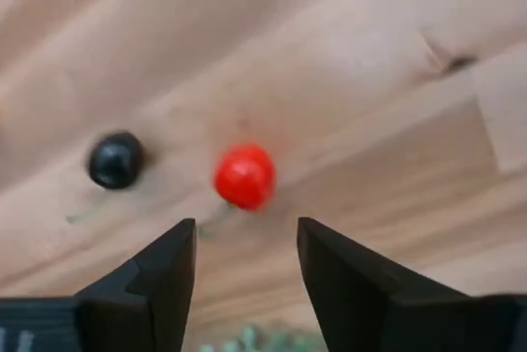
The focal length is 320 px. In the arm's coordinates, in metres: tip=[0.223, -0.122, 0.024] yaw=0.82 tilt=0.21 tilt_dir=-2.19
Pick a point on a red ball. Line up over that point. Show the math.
Red ball: at (245, 176)
Going straight down, the gripper lands at: (256, 208)
Gap right in the picture ≈ -0.005 m
Gap up in the picture ≈ 0.013 m
Picture right, in the arm's axes = (cos(yaw), sin(yaw)) = (cos(0.82), sin(0.82)) = (0.682, 0.731)
Picture up, in the arm's axes = (-sin(yaw), cos(yaw)) = (-0.731, 0.682)
Move = gap right · picture right + gap up · picture up = -0.005 · (0.682, 0.731) + 0.013 · (-0.731, 0.682) = (-0.013, 0.005) m
Goal = tip + move = (0.223, -0.122) + (-0.013, 0.005) = (0.210, -0.117) m
Distance to move = √((-0.013)² + 0.005²) = 0.014 m
Lined up before moving (within 0.02 m)? 0.014 < 0.02, so yes
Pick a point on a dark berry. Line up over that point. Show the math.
Dark berry: at (116, 159)
Going straight down, the gripper lands at: (256, 208)
Gap right in the picture ≈ -0.057 m
Gap up in the picture ≈ 0.017 m
Picture right, in the arm's axes = (cos(yaw), sin(yaw)) = (cos(0.82), sin(0.82)) = (0.682, 0.731)
Picture up, in the arm's axes = (-sin(yaw), cos(yaw)) = (-0.731, 0.682)
Move = gap right · picture right + gap up · picture up = -0.057 · (0.682, 0.731) + 0.017 · (-0.731, 0.682) = (-0.051, -0.030) m
Goal = tip + move = (0.223, -0.122) + (-0.051, -0.030) = (0.172, -0.152) m
Distance to move = √((-0.051)² + (-0.030)²) = 0.059 m
Lined up before moving (within 0.02 m)? 0.059 ≥ 0.02, so no
